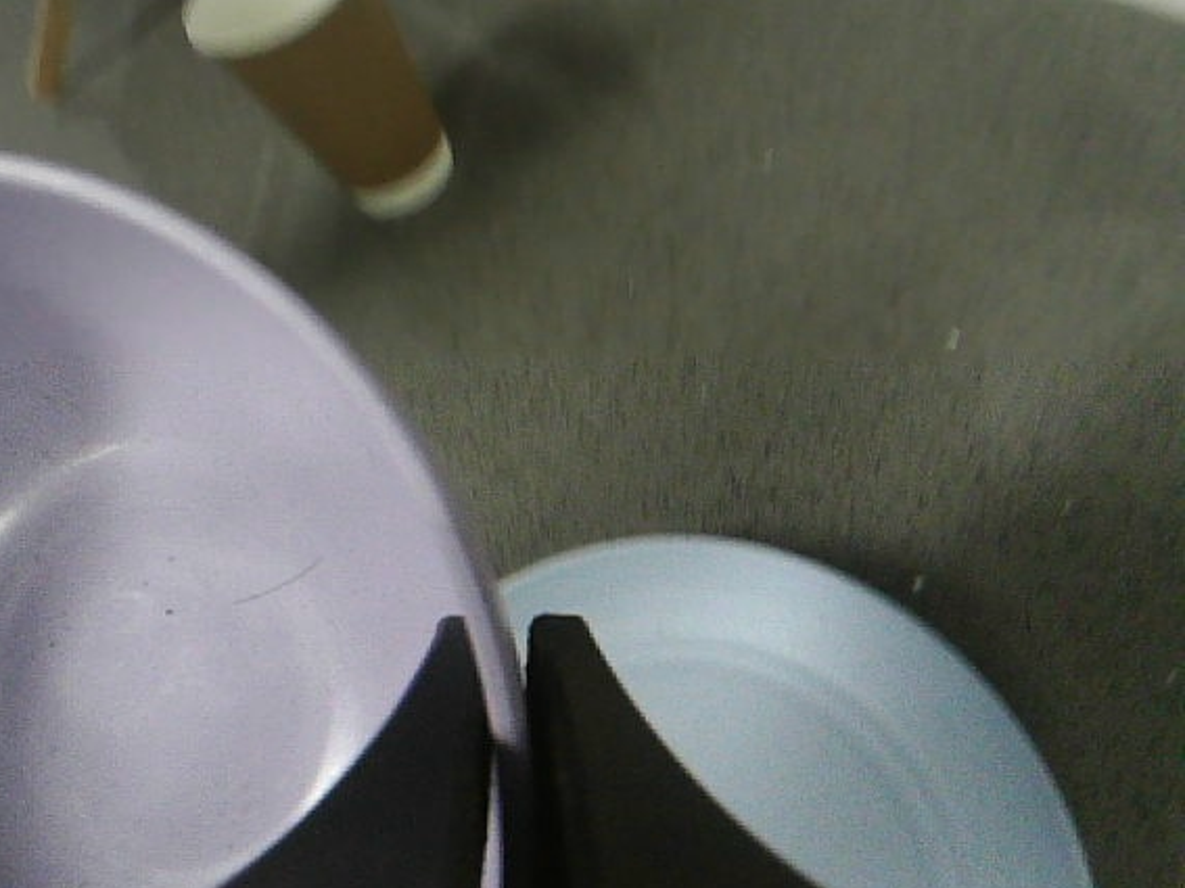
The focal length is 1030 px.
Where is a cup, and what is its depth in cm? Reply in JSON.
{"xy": [352, 63], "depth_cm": 43.5}
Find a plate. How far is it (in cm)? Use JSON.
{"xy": [816, 707], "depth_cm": 29.0}
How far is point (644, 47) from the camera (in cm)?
48.3
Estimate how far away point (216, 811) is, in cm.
15.3
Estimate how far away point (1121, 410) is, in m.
0.32
